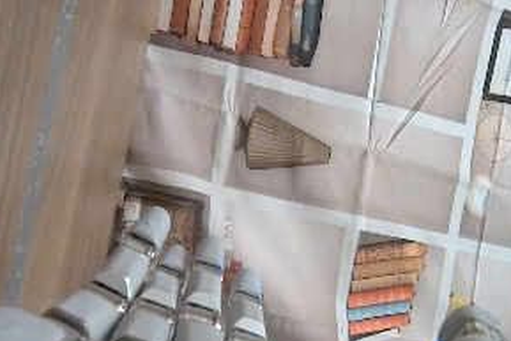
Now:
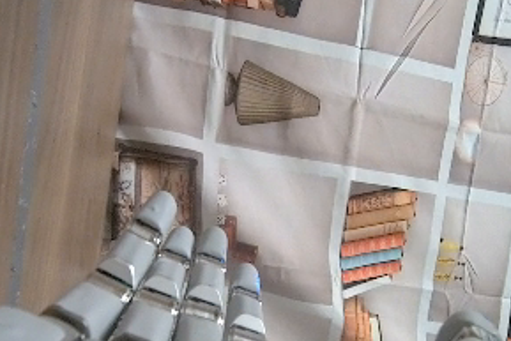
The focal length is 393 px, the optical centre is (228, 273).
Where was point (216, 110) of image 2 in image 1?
[225, 153]
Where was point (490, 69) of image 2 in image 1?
[500, 127]
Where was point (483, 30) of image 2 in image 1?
[493, 89]
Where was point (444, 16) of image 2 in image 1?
[455, 74]
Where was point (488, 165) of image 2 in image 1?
[499, 220]
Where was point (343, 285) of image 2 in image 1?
[350, 337]
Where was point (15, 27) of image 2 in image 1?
[25, 69]
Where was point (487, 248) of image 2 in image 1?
[497, 305]
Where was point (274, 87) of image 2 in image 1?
[285, 134]
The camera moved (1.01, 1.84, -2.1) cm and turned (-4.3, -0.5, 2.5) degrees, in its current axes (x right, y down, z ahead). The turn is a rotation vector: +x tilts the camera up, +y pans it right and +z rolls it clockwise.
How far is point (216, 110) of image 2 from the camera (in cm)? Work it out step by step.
In image 1: (225, 153)
Lens distortion: small, but non-square pixels can throw off triangulation
Depth by eye ≈ 54.3 cm
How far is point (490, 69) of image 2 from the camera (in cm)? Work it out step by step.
In image 1: (500, 127)
Lens distortion: small, but non-square pixels can throw off triangulation
Depth by eye ≈ 58.2 cm
